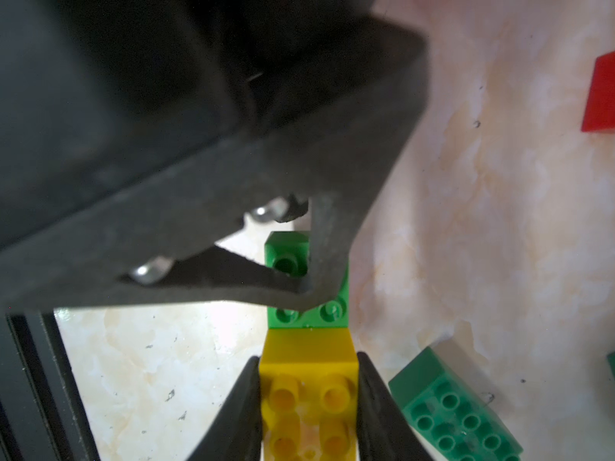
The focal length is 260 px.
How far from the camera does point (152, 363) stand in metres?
0.143

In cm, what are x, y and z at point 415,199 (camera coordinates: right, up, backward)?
(5.4, 1.4, -12.7)

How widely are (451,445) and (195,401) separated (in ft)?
0.445

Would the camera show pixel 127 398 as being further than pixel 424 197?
Yes

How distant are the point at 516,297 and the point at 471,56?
11.6 cm

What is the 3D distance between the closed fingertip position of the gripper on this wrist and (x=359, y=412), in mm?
20

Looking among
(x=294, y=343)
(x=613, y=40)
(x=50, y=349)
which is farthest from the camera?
(x=50, y=349)

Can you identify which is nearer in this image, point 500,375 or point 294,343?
point 294,343

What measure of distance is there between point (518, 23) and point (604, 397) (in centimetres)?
19.8

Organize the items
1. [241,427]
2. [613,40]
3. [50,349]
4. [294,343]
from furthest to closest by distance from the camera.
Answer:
[50,349], [613,40], [294,343], [241,427]

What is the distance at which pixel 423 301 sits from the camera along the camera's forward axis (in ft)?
0.452

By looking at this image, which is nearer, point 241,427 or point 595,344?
point 241,427

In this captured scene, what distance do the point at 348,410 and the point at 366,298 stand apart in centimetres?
6.1

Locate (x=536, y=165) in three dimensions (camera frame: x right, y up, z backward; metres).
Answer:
(0.113, 0.030, -0.124)

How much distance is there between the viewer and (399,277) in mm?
135

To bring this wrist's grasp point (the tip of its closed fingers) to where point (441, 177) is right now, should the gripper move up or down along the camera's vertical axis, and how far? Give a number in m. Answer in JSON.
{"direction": "up", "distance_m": 0.073}

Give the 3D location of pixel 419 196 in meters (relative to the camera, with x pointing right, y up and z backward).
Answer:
(0.056, 0.016, -0.127)

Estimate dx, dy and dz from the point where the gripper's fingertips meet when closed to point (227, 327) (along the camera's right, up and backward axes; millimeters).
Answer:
(-44, 1, -43)

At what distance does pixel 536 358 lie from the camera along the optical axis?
145mm

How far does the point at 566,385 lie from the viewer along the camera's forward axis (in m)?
0.149

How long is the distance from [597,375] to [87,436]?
29.4 centimetres

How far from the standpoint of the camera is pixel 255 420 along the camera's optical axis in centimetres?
7.6

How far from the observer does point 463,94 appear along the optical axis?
11.8cm

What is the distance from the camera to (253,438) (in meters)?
0.076

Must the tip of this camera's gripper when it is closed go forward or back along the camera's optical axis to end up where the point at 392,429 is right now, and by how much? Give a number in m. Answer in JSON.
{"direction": "back", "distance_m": 0.032}

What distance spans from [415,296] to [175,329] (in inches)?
5.06

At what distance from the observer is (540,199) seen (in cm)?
12.8
